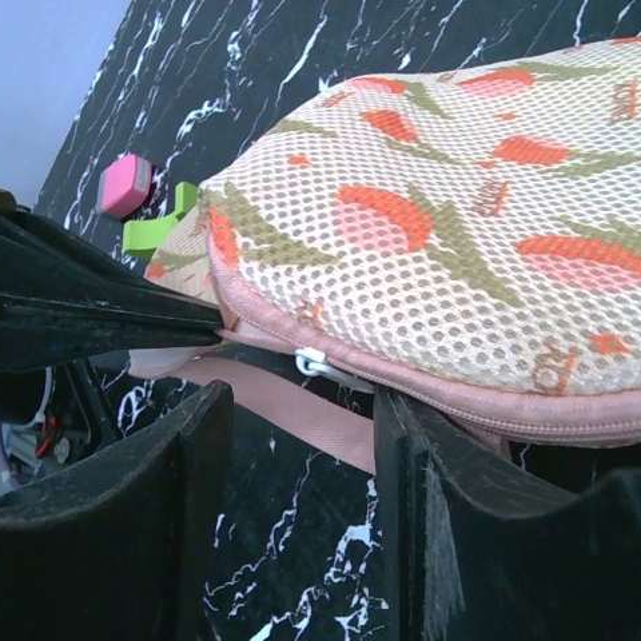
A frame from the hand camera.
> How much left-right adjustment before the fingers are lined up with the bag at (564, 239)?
6.3 centimetres right.
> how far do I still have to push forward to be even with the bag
About 2.0 centimetres.
